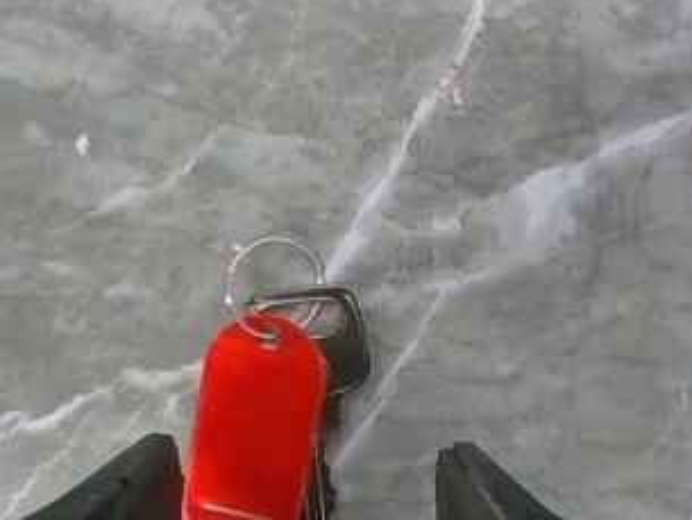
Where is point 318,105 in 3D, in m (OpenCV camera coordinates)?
(-0.005, -0.028, 0.165)

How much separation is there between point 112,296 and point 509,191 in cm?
7.5

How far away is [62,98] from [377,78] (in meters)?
0.058

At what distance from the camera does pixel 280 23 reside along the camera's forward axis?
0.166 meters

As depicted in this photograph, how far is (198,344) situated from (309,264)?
0.083 feet

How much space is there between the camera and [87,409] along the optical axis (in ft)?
0.539

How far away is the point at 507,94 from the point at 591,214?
2.6 cm

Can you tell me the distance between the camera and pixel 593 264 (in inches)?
6.34

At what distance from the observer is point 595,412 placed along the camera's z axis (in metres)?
0.160

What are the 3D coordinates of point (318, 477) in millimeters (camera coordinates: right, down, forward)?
(-5, 40, 161)

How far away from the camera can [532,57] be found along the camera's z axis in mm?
163

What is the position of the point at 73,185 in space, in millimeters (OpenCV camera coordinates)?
(-50, -14, 166)

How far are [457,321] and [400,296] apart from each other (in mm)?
11

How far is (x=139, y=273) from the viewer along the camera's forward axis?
0.542 feet

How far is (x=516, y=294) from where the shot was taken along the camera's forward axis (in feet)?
0.530

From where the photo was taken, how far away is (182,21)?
167 mm

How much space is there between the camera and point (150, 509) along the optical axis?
0.124 meters

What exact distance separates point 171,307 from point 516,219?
2.55 inches
